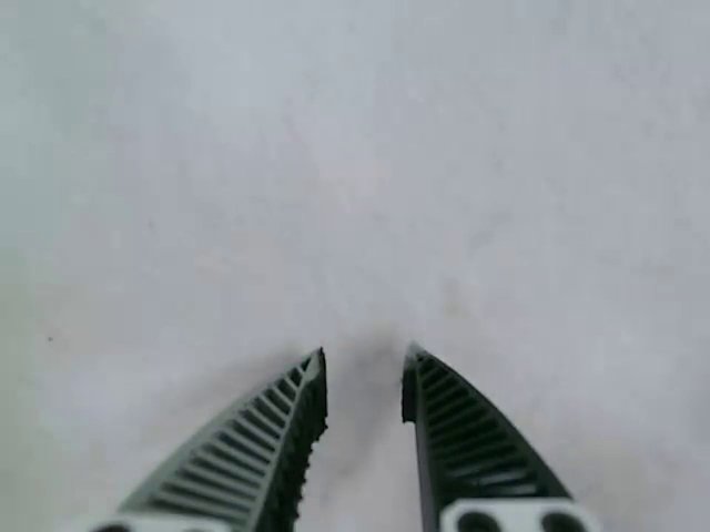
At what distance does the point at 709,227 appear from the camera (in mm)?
143

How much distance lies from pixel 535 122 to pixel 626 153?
0.027 metres

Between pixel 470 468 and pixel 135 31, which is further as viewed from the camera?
pixel 135 31

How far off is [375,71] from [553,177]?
5.9cm

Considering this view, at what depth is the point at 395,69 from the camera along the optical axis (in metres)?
0.140

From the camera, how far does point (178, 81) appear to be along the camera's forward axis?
139 millimetres

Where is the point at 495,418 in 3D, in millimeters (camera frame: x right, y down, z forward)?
(26, 28, 92)

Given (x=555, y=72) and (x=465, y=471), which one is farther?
(x=555, y=72)

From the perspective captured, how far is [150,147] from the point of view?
5.53 inches

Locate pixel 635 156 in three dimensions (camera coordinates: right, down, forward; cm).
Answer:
(7.8, -3.1, 14.1)

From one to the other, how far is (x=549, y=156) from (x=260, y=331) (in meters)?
0.097

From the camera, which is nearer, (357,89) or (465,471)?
(465,471)

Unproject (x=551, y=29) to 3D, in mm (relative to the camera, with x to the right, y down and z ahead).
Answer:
(54, -64, 137)

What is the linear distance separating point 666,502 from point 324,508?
0.348 feet

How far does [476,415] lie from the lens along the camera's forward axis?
0.094 m

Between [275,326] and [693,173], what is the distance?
0.127 meters

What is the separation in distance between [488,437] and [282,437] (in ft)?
0.125

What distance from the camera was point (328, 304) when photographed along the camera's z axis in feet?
0.480

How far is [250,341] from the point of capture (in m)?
0.147

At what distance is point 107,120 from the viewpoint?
0.139 metres

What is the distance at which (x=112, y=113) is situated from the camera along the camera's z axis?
0.139 m
